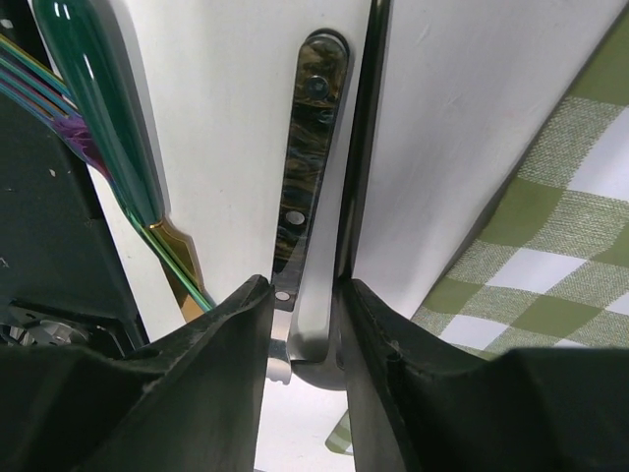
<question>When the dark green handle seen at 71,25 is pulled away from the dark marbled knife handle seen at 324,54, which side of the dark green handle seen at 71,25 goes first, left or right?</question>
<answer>Left</answer>
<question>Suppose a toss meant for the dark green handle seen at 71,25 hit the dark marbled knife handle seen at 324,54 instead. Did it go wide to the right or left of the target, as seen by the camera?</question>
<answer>Right</answer>
